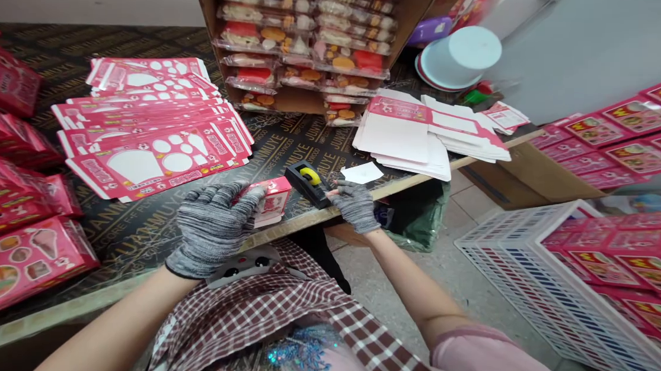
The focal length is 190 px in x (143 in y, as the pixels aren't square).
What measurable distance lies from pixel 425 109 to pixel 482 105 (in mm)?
473

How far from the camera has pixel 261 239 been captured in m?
0.375

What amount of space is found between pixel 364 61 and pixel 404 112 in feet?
0.927

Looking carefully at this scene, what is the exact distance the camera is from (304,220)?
0.423 metres

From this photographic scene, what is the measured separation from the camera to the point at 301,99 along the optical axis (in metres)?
0.601

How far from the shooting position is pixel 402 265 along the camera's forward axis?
14.18 inches

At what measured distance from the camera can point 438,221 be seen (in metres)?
0.710

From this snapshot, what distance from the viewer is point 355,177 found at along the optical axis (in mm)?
537

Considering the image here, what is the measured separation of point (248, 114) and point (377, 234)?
556 millimetres

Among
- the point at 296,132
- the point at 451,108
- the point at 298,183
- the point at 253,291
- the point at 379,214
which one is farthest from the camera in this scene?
the point at 379,214

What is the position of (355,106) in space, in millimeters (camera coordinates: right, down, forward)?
(85, -365, 654)

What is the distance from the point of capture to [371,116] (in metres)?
0.634

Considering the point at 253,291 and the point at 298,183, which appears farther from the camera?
the point at 298,183

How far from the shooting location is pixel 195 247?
18.7cm

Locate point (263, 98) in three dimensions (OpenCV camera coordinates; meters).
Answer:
(-0.215, -0.371, 0.559)

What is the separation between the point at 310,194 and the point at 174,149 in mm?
340

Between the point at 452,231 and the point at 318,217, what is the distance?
1.333 meters

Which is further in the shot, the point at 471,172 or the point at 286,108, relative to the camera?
the point at 471,172

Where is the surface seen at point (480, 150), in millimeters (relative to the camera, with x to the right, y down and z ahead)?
(493, -157, 701)

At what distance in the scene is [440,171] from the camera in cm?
60.7

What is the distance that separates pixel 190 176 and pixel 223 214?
31.8cm

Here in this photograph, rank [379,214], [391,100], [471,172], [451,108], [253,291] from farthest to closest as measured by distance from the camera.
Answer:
1. [471,172]
2. [379,214]
3. [451,108]
4. [391,100]
5. [253,291]

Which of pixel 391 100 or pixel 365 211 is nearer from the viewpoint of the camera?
pixel 365 211
